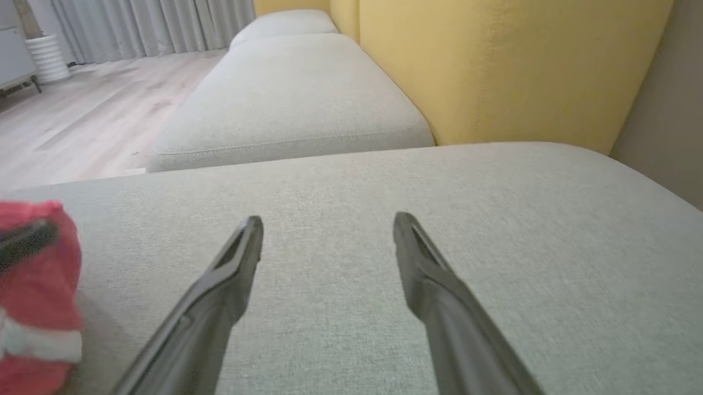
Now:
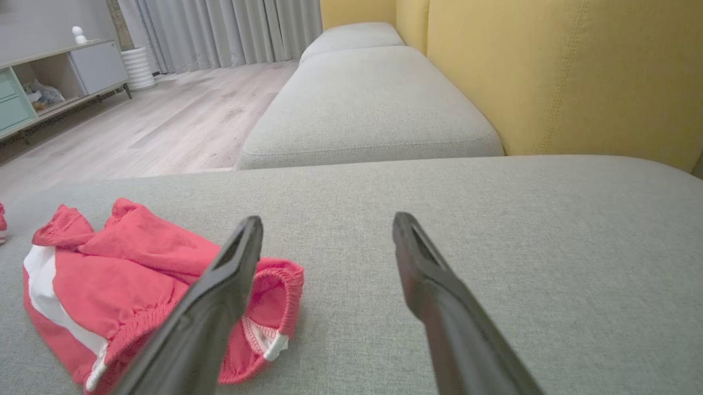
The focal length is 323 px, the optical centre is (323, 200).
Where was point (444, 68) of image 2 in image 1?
[376, 56]
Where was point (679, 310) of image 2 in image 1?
[617, 318]
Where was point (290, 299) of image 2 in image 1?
hidden
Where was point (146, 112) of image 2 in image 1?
[57, 107]
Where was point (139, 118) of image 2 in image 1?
[49, 114]
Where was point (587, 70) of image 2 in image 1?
[510, 55]
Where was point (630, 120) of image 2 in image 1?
[553, 105]
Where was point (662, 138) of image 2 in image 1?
[583, 123]
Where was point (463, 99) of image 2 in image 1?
[393, 87]
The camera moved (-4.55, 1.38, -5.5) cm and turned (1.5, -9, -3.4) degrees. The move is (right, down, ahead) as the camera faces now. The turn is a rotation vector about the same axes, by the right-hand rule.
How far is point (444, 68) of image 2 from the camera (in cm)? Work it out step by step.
Same point in image 1: (376, 56)
Lens distortion: small
With the camera's turn undone = (376, 56) rotated by (-1.5, 9, 3.4) degrees = (438, 65)
Parallax in x = 438 - 444 = -6 px, too small to triangulate
Estimated depth ≈ 117.2 cm
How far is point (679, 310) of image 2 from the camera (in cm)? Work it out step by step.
Same point in image 1: (617, 318)
Lens distortion: too large to triangulate
Estimated depth ≈ 23.0 cm
